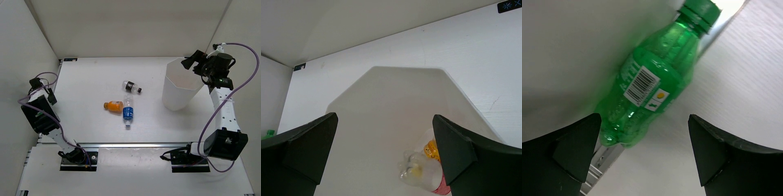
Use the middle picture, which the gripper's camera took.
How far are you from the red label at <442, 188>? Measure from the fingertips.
~12.4 inches
